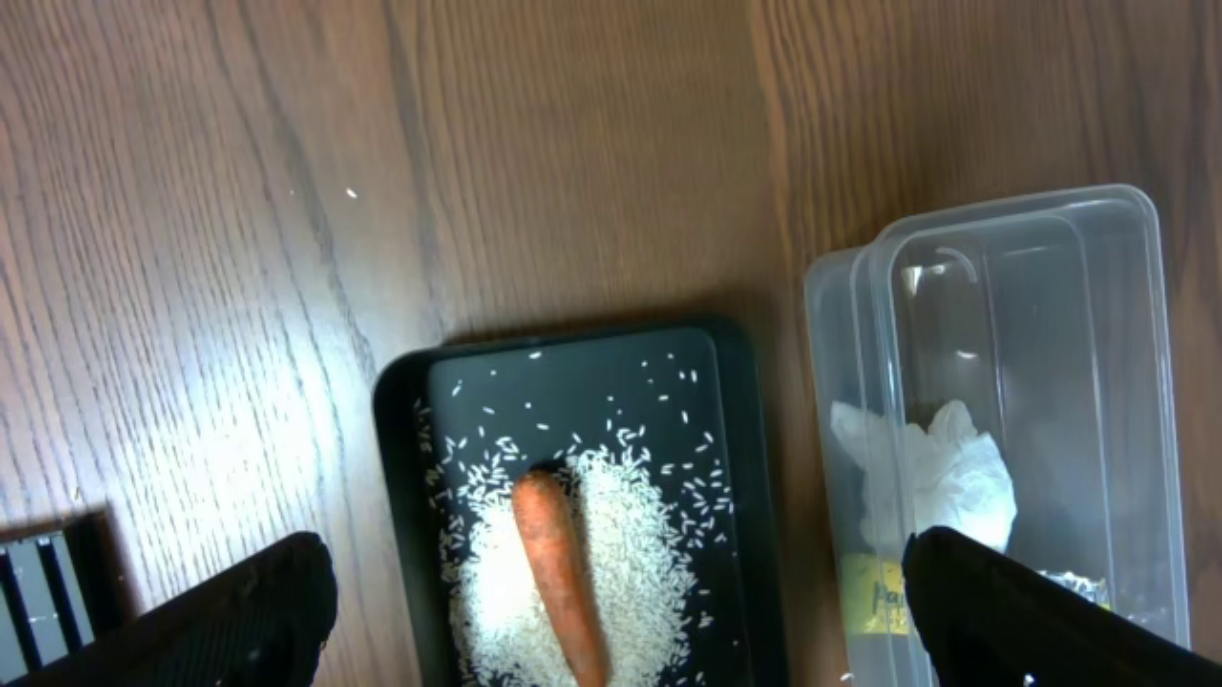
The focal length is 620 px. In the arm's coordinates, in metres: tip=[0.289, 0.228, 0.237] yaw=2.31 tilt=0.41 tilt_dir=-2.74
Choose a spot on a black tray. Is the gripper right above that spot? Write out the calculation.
Black tray: at (583, 369)
Spot straight below the gripper: (548, 373)
Gap right in the picture ≈ 0.019 m
Gap up in the picture ≈ 0.002 m
Picture right, in the arm's axes = (cos(yaw), sin(yaw)) = (cos(2.31), sin(2.31)) = (-0.674, 0.739)
Picture up, in the arm's axes = (-sin(yaw), cos(yaw)) = (-0.739, -0.674)
Move = gap right × picture right + gap up × picture up = 0.019 × (-0.674, 0.739) + 0.002 × (-0.739, -0.674) = (-0.014, 0.013) m
New position = tip + move = (0.289, 0.228) + (-0.014, 0.013) = (0.275, 0.241) m
Distance to move = √((-0.014)² + 0.013²) = 0.019 m
Lined up (within 0.02 m)? 0.019 < 0.02, so yes
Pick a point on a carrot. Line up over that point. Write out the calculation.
Carrot: at (541, 508)
Spot straight below the gripper: (548, 373)
Gap right in the picture ≈ -0.004 m
Gap up in the picture ≈ -0.067 m
Picture right, in the arm's axes = (cos(yaw), sin(yaw)) = (cos(2.31), sin(2.31)) = (-0.674, 0.739)
Picture up, in the arm's axes = (-sin(yaw), cos(yaw)) = (-0.739, -0.674)
Move = gap right × picture right + gap up × picture up = -0.004 × (-0.674, 0.739) + (-0.067) × (-0.739, -0.674) = (0.052, 0.042) m
New position = tip + move = (0.289, 0.228) + (0.052, 0.042) = (0.341, 0.270) m
Distance to move = √(0.052² + 0.042²) = 0.067 m
Lined up before the move (within 0.02 m)? 0.067 ≥ 0.02, so no
